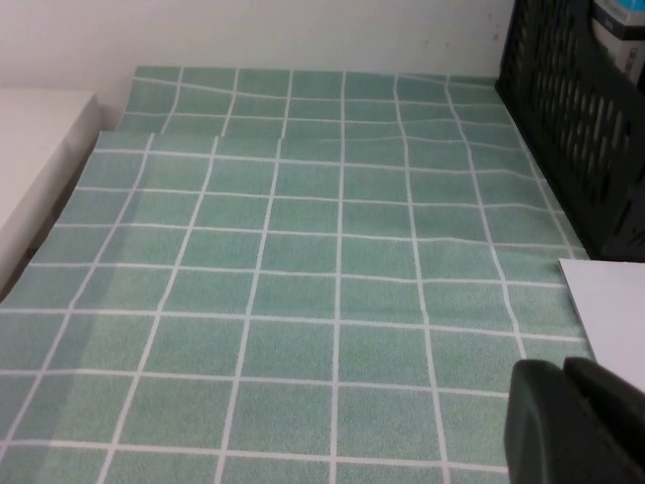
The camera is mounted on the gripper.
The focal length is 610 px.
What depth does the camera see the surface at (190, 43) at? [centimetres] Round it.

57 centimetres.

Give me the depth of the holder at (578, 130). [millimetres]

442 millimetres.

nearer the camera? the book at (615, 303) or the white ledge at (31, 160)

The book.

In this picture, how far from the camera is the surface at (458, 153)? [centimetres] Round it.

53 centimetres.

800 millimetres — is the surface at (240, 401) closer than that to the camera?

Yes.

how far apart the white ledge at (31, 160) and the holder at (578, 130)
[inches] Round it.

16 inches.

